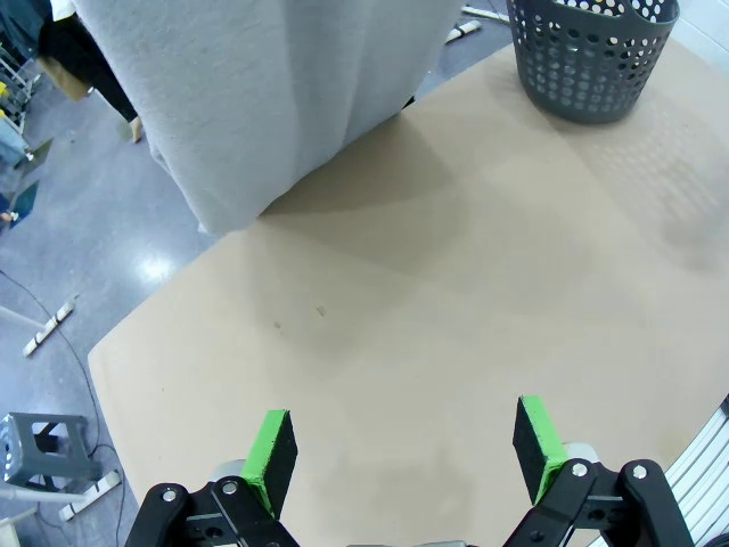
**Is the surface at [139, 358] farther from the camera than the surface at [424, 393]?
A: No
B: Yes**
B: Yes

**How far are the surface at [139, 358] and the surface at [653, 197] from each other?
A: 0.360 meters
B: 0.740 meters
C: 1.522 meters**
B: 0.740 meters

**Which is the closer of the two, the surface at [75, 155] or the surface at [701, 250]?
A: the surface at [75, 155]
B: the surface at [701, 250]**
B: the surface at [701, 250]

